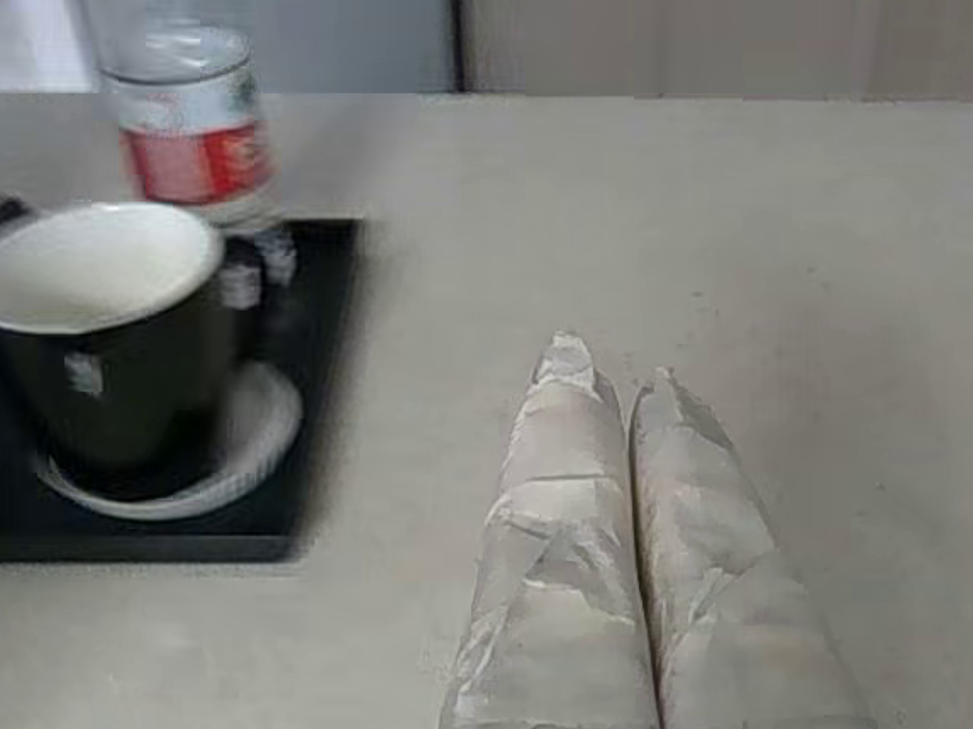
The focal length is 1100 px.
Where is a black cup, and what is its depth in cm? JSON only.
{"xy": [92, 280], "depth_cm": 42.2}
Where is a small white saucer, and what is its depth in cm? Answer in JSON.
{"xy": [258, 424], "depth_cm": 46.7}
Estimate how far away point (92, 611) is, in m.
0.402
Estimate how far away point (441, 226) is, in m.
0.592
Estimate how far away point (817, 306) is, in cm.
53.6
